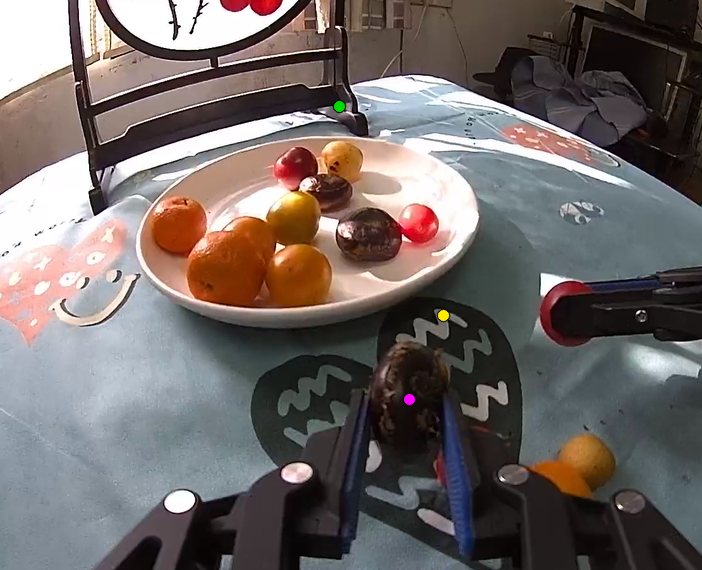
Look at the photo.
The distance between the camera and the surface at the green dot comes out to 51.6 centimeters.
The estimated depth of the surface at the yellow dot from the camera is 22.7 centimeters.
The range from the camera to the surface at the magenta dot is 12.0 centimeters.
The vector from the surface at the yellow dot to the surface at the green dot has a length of 40.5 centimeters.
